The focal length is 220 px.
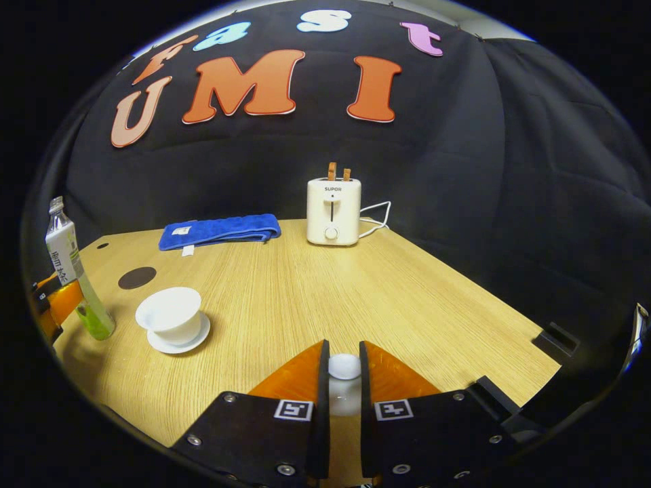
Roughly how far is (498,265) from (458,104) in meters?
0.679

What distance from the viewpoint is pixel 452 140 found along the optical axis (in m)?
0.585

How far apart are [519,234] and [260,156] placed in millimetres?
864

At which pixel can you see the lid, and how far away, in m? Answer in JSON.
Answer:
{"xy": [344, 368], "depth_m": 0.107}

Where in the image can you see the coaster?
(137, 277)

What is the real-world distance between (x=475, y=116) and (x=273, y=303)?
865mm

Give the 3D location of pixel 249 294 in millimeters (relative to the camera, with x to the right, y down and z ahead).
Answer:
(-116, 86, 310)

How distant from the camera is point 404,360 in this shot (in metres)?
0.180

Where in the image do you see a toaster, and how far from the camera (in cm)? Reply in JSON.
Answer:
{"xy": [332, 210], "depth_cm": 48.9}

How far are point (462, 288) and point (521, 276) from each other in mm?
438

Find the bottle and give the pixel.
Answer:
[70,266]

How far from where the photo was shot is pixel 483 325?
0.213m

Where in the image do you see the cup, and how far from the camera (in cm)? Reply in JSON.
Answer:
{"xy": [169, 313], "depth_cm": 18.0}

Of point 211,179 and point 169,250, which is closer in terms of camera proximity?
point 169,250

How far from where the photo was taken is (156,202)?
1.888 ft

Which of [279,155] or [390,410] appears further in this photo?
[279,155]

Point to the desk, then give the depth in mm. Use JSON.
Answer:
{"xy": [380, 298], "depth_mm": 302}

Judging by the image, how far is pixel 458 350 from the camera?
0.590ft

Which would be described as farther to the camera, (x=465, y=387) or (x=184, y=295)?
(x=184, y=295)

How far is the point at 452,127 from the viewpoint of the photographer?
22.27 inches

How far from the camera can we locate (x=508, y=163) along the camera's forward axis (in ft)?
1.499

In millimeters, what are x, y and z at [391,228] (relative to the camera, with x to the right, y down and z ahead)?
(255, -68, 812)

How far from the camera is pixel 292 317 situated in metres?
0.260
